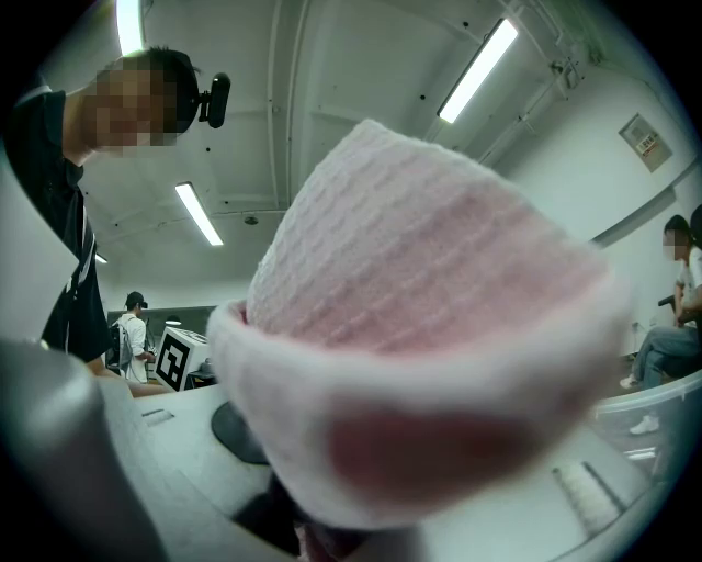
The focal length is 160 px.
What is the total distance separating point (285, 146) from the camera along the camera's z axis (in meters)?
1.617

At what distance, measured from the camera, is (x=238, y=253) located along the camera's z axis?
307.4 cm

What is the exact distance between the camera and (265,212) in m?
1.987

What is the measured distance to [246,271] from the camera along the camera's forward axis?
3.120m

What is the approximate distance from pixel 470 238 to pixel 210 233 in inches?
108.70

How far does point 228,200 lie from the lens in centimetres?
221.5

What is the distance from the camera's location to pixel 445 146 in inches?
65.53

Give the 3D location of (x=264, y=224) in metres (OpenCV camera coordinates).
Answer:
(-1.643, -1.140, 2.861)

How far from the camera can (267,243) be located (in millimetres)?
3418

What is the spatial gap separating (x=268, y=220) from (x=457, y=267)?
131.78 inches

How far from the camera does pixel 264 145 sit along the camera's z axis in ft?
5.117

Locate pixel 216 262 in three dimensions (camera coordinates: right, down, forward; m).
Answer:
(-2.684, -0.426, 2.774)

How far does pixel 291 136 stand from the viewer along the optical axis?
1427 mm

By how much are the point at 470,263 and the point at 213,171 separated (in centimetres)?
298.0

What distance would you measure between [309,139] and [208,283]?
302.7cm

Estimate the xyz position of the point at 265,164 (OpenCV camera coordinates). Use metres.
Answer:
(-1.154, -1.631, 1.819)
